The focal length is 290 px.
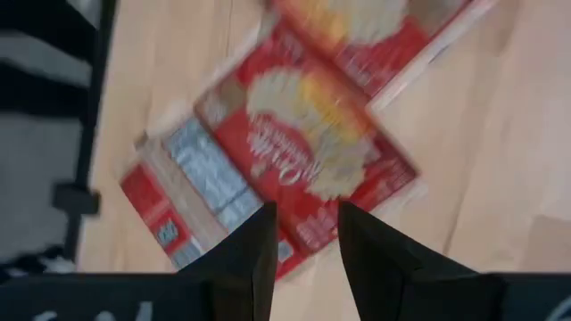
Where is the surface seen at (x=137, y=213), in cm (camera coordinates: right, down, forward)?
(-13.9, 4.9, 27.5)

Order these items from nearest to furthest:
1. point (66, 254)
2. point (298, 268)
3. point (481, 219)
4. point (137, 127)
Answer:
point (481, 219) < point (298, 268) < point (137, 127) < point (66, 254)

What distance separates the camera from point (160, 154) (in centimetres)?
25.3

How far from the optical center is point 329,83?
0.720 ft

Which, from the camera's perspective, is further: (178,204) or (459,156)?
(178,204)

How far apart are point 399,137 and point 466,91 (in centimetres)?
5.6

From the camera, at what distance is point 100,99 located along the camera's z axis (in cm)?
28.2

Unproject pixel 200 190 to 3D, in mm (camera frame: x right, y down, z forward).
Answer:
(-67, 22, 233)

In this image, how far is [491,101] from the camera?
0.204 meters

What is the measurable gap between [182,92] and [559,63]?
287mm

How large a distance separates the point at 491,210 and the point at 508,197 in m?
0.015

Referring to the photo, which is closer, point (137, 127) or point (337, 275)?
point (337, 275)

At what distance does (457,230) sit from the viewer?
21.2cm

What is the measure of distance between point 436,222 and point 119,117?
29.3 centimetres

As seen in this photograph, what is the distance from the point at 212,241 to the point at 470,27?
0.253 m

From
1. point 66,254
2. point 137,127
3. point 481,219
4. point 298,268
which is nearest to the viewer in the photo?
point 481,219

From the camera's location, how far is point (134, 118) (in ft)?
0.897

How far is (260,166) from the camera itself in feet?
0.728

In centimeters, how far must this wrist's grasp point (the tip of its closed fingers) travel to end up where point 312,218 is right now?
10.7

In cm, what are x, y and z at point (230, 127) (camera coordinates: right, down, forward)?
(-4.2, -2.8, 23.0)

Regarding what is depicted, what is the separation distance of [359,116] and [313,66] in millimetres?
51

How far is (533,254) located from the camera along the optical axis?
201mm

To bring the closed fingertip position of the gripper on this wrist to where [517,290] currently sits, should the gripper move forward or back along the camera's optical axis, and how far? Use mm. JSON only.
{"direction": "back", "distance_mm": 74}

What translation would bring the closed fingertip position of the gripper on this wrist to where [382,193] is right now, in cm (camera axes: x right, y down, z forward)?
(6.0, 0.3, 9.4)

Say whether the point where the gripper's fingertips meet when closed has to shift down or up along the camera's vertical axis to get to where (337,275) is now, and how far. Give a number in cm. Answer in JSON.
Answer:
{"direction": "down", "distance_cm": 7.3}

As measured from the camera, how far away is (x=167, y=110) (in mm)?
265

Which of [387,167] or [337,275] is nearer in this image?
[387,167]
